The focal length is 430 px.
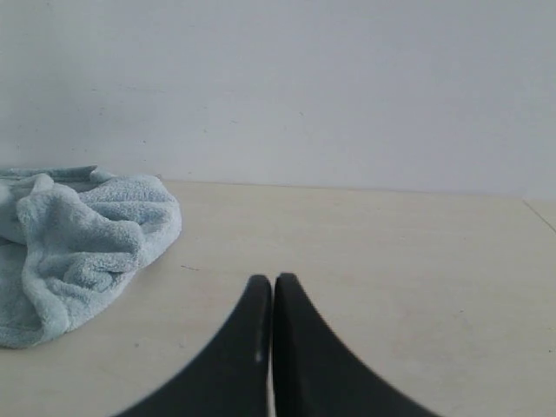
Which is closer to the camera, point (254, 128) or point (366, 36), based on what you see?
point (366, 36)

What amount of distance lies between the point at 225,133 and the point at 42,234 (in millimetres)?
294

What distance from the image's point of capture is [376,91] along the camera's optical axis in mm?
627

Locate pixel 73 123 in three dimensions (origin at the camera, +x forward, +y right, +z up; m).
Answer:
(0.673, -0.317, 0.106)

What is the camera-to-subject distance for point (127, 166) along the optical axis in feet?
2.311

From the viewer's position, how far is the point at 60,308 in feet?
1.377

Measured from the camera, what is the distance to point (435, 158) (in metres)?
0.673

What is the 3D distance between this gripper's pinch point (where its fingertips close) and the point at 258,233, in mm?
444

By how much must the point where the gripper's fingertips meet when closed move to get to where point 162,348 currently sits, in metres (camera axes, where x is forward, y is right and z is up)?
(0.258, -0.100, -0.106)

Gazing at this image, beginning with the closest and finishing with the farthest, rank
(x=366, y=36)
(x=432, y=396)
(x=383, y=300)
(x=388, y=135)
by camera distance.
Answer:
(x=432, y=396), (x=383, y=300), (x=366, y=36), (x=388, y=135)

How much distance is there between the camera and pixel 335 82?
0.623 metres

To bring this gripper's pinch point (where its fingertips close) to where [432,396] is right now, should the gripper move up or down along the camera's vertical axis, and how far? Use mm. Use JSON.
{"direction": "down", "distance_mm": 131}

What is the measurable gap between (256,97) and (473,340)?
42.4 centimetres

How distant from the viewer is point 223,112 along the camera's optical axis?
25.72 inches

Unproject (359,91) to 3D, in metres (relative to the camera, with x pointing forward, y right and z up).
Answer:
(0.628, 0.121, 0.146)

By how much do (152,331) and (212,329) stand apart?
54 millimetres

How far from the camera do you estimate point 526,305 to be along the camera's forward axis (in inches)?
17.74

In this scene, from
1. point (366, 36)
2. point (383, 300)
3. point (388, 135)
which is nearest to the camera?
point (383, 300)

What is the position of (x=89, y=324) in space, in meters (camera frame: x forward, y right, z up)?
(0.403, -0.174, -0.124)

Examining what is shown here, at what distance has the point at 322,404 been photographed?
0.061 meters

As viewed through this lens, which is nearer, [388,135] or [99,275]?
[99,275]

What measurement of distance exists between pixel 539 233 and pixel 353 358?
0.620m

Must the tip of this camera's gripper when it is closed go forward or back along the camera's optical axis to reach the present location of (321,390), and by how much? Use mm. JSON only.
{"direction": "back", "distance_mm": 54}

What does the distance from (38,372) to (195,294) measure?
5.92 inches

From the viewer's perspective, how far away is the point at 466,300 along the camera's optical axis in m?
0.454

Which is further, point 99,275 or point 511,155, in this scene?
point 511,155

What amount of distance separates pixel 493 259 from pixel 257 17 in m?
0.436
